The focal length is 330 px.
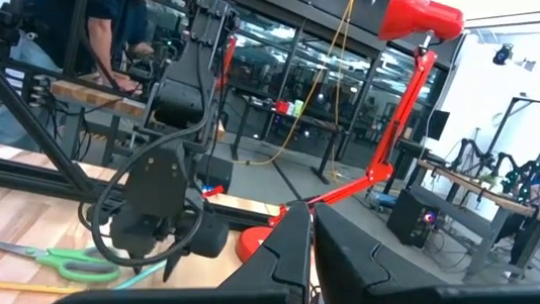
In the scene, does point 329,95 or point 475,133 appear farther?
point 329,95

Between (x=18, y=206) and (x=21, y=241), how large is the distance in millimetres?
103

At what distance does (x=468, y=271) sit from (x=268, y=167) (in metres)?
2.675

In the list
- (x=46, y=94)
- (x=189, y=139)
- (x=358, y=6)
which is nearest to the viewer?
(x=189, y=139)

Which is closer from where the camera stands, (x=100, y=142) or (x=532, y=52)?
(x=100, y=142)

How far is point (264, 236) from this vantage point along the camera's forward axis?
0.649 m

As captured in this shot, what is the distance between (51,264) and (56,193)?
204 millimetres

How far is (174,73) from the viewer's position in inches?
16.24

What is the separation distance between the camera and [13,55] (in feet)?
5.336

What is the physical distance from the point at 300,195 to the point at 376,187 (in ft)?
5.158

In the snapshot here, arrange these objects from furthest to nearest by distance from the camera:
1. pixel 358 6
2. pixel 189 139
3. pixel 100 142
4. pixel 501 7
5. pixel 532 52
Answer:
pixel 358 6 → pixel 532 52 → pixel 501 7 → pixel 100 142 → pixel 189 139

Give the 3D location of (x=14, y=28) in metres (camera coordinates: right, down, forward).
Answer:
(-1.177, -0.569, 1.580)

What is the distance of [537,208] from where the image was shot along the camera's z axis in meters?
2.880

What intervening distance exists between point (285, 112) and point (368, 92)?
1.461 metres

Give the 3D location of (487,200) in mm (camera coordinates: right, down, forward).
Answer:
(2175, 483, 3123)

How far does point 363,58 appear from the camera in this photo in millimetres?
4966

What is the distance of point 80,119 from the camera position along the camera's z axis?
160.4cm

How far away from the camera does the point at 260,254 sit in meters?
0.069

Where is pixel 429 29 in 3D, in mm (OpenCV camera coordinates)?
(282, -217, 566)

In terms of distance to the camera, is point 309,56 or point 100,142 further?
point 309,56

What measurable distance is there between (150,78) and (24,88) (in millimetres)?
545

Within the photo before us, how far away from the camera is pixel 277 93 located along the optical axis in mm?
4878

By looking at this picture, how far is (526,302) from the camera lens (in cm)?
3.3
